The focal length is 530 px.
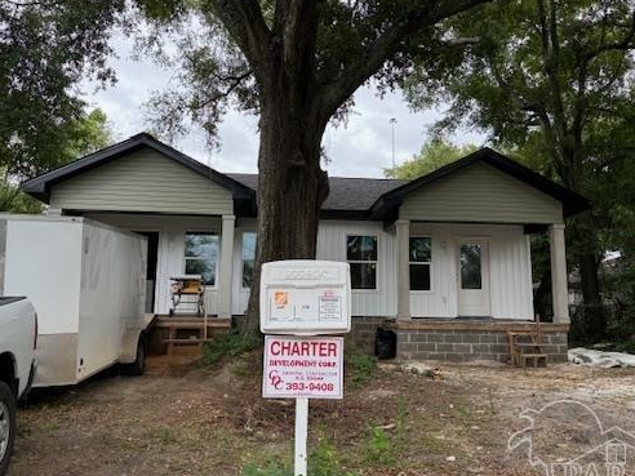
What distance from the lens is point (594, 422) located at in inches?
210

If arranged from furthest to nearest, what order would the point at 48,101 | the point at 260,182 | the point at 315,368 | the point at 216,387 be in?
the point at 48,101
the point at 260,182
the point at 216,387
the point at 315,368

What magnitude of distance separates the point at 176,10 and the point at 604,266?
15691mm

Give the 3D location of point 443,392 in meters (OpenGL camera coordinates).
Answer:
(1.70, -2.09, -7.19)

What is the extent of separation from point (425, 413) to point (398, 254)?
20.9 ft

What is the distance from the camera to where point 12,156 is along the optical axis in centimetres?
1444

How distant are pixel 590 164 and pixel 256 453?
53.1ft

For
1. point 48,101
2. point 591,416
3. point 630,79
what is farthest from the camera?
point 630,79

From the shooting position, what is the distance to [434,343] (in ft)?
38.4

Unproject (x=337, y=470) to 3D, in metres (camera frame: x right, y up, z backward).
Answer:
(0.15, -1.76, -4.06)

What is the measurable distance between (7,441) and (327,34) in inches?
353

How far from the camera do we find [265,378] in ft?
11.8

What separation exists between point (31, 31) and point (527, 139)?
15089 mm

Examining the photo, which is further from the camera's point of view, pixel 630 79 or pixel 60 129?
pixel 630 79

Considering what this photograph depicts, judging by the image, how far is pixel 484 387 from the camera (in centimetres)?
772

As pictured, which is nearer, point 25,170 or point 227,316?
point 227,316

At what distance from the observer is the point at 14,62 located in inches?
410

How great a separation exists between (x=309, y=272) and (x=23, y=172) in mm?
14070

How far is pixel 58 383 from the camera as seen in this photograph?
626 centimetres

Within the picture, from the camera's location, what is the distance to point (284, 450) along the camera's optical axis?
4.82 metres

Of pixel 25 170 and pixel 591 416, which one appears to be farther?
pixel 25 170

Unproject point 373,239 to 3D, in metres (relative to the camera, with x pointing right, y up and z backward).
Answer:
(1.48, -0.03, -14.04)

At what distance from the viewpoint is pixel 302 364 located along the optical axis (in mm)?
3588
